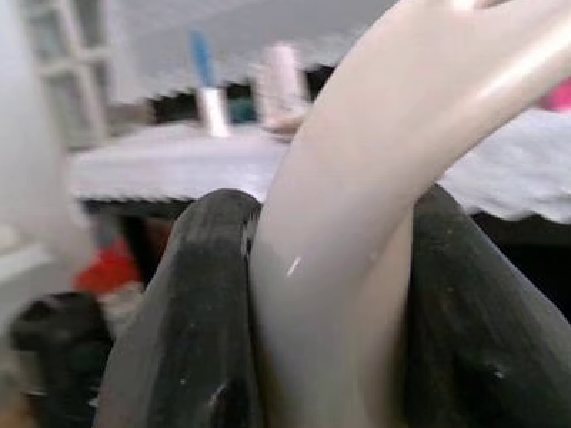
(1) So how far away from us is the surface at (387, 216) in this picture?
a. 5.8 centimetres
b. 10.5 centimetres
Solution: a
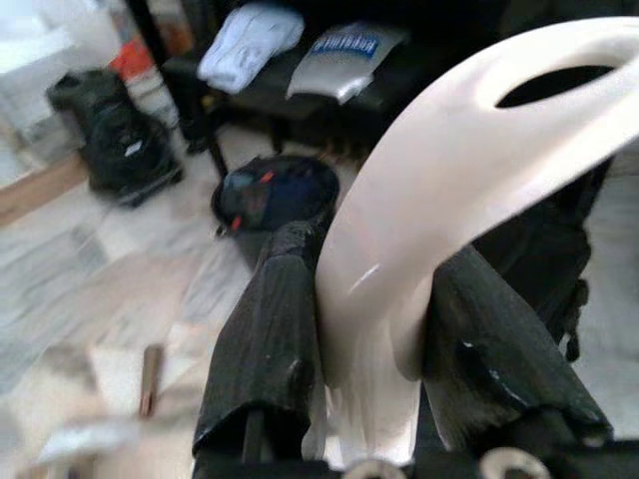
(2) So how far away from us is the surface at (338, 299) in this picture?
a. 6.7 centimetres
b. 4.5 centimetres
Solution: a
